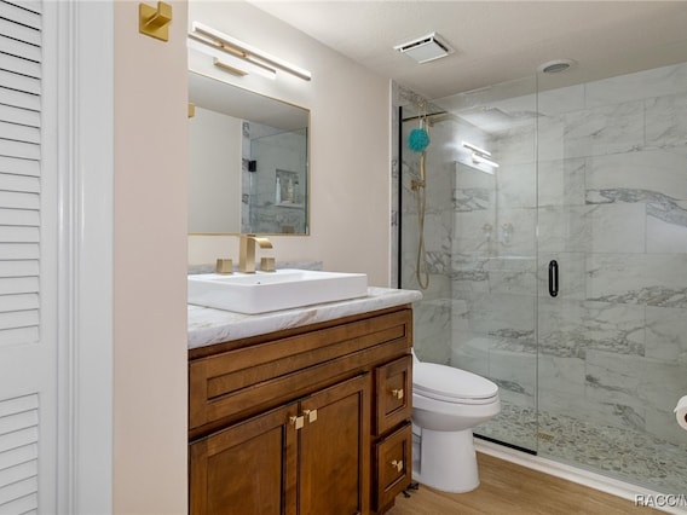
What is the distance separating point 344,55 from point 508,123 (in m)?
1.18

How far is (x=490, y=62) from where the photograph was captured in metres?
2.50

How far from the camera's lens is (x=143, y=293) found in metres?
0.77

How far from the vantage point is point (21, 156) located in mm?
648

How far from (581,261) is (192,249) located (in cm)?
254

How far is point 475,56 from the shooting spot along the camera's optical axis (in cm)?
240

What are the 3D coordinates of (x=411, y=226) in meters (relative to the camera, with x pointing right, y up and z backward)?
(0.46, 0.21, -2.86)

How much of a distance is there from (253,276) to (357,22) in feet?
4.25

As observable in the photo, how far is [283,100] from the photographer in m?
2.05

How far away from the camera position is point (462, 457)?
2.09 metres

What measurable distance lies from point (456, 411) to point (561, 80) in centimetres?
224

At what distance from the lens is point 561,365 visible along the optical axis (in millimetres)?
2973

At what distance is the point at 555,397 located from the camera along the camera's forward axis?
2971mm

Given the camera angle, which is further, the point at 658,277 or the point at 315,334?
the point at 658,277

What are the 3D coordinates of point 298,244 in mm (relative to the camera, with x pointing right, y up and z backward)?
(-229, 64, -2145)

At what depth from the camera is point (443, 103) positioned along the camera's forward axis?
113 inches

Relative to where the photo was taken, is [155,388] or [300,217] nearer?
[155,388]

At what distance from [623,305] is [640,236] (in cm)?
46

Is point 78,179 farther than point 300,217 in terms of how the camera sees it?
No

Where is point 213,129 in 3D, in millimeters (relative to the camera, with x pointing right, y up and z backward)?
(-546, 535, -1785)

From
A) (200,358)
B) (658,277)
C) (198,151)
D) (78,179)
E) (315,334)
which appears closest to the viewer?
(78,179)

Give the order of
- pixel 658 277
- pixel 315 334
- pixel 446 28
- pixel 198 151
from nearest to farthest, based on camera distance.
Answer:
pixel 315 334, pixel 198 151, pixel 446 28, pixel 658 277

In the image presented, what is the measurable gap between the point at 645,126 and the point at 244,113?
2.50 m
